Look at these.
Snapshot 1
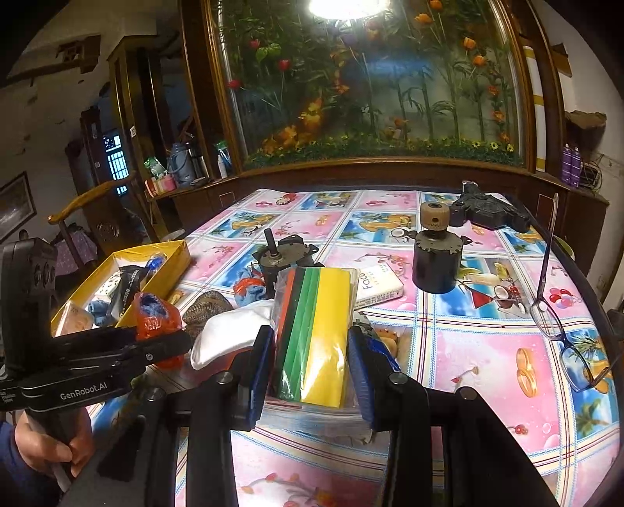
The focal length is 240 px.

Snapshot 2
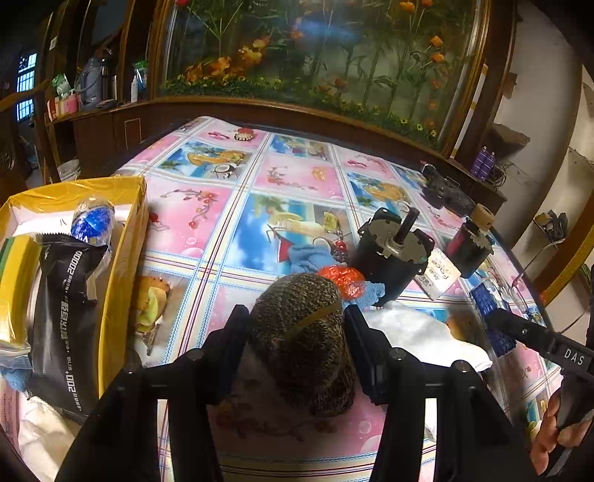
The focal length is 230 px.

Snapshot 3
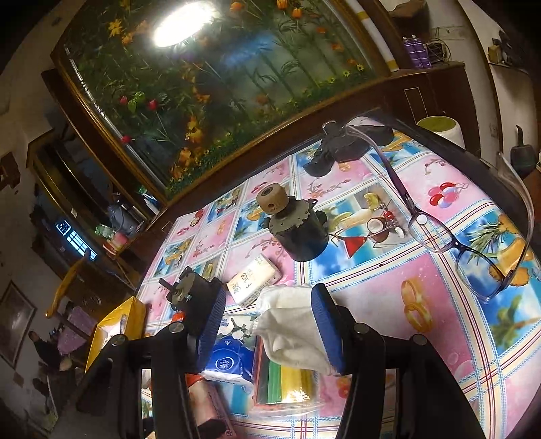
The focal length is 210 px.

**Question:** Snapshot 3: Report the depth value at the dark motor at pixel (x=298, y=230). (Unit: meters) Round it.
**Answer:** Close to 0.23 m.

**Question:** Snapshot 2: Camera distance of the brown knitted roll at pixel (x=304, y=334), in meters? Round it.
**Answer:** 0.09 m or so.

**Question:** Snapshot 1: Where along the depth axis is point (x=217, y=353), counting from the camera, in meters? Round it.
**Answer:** Point (x=217, y=353) sits about 0.16 m away.

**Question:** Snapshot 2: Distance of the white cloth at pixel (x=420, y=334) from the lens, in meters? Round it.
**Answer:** The white cloth at pixel (x=420, y=334) sits about 0.12 m away.

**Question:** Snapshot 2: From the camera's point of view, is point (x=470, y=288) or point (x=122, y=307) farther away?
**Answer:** It's point (x=470, y=288).

